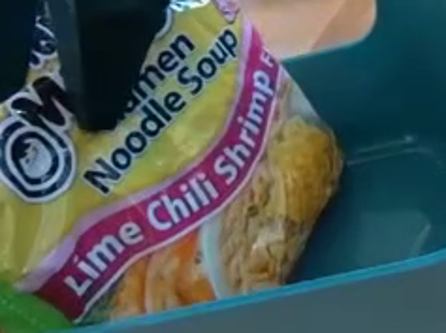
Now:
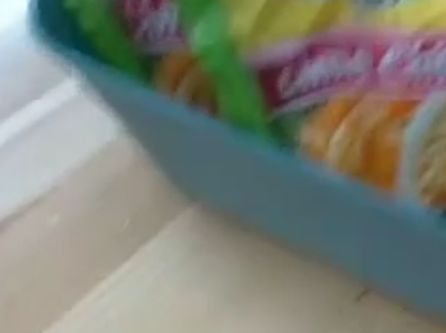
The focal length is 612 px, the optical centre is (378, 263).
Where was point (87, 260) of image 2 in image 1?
out of view
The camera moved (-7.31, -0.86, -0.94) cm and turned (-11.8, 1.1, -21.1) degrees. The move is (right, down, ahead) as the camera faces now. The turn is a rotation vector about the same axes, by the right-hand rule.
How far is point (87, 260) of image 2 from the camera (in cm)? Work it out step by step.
Same point in image 1: out of view, so can't triangulate
Depth ≈ 22.9 cm
